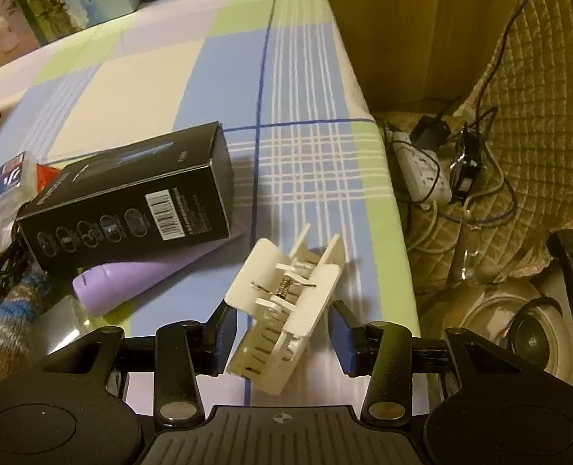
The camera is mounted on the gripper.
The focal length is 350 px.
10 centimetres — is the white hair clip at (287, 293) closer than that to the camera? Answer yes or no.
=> no
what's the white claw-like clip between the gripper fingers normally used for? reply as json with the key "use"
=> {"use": "holding hair in place"}
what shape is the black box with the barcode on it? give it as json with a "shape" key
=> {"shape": "rectangular"}
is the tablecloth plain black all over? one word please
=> no
